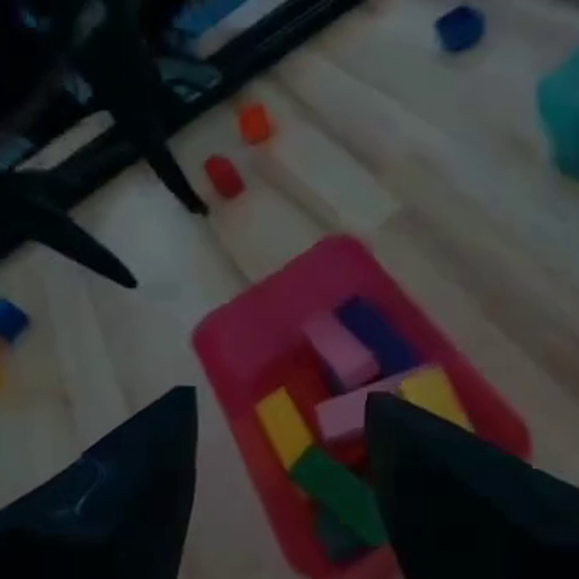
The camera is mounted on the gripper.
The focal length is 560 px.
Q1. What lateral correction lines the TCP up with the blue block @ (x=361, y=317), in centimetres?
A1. right: 7.4 centimetres

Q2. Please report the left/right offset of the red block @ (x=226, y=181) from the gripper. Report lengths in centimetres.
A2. left: 1.9 centimetres

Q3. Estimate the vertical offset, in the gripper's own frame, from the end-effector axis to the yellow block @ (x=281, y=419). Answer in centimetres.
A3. down: 13.6 centimetres

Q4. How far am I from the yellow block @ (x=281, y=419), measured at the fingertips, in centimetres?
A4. ~25.9 centimetres

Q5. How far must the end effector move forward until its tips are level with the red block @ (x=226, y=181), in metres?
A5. ~0.447 metres

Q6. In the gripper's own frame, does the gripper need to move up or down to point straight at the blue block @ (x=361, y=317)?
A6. down

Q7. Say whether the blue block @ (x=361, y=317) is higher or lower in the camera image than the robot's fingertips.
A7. higher

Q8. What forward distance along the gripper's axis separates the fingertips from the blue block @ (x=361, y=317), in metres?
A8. ~0.256 metres

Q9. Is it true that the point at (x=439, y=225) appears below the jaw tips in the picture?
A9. no

